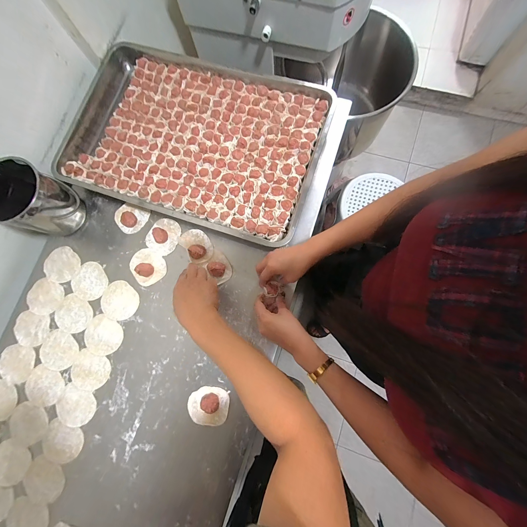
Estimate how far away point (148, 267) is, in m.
0.514
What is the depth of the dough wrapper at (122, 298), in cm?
52.4
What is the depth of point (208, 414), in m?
0.459
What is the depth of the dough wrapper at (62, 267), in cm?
55.1
